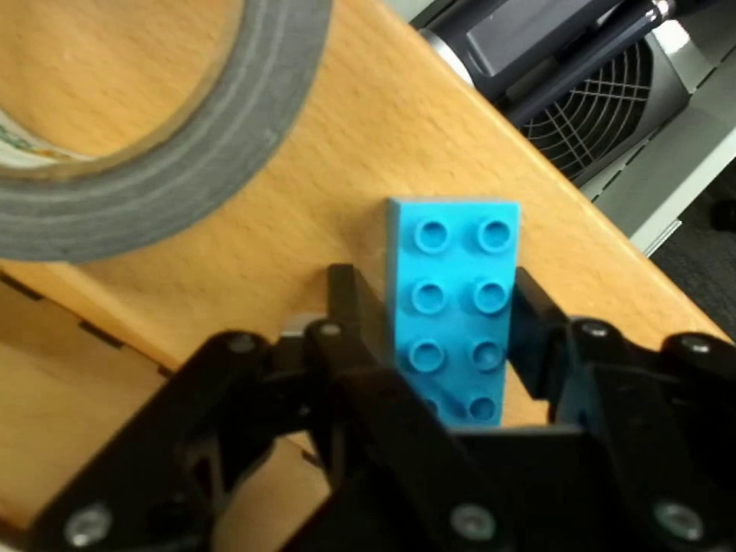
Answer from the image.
Report the depth value at point (x=23, y=77). Tell me briefly. Answer: Roughly 0.142 m.
Report the depth value at point (x=566, y=464). Tell me briefly. Answer: Roughly 0.093 m.
Report the depth value at point (x=344, y=190). Tell me briefly. Answer: Roughly 0.157 m.
Report the depth value at point (x=356, y=232). Tell me briefly. Answer: Roughly 0.161 m.
Report the depth value at point (x=107, y=46). Tell me briefly. Answer: Roughly 0.142 m.
